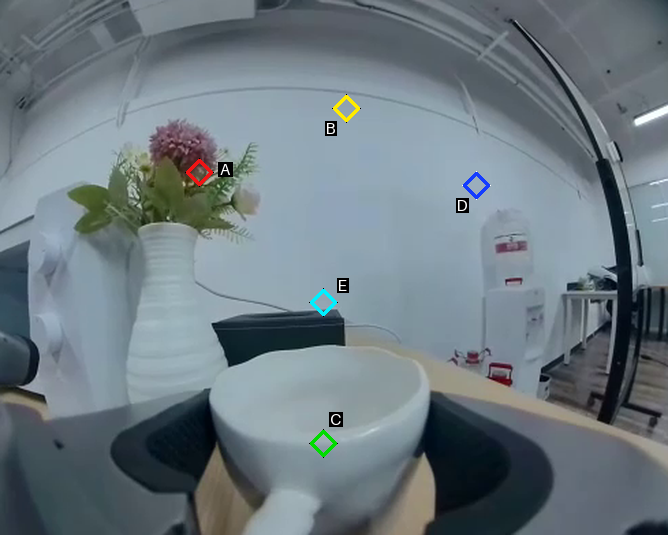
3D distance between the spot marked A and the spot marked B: 137.8 centimetres
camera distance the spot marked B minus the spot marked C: 113.3 centimetres
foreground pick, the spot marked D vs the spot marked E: The spot marked E
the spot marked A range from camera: 17.1 centimetres
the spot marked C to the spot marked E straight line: 93.5 centimetres
